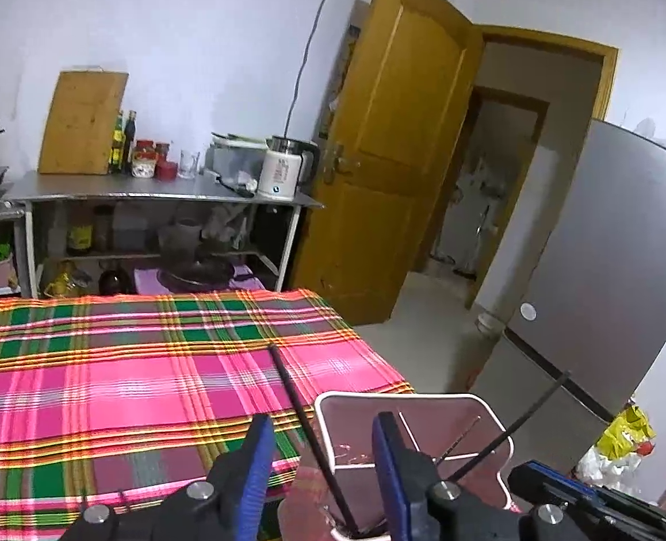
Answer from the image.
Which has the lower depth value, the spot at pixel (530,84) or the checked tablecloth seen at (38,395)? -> Going with the checked tablecloth seen at (38,395).
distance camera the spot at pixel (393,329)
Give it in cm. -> Roughly 221 cm from the viewpoint.
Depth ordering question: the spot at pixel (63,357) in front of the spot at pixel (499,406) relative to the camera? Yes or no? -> Yes.
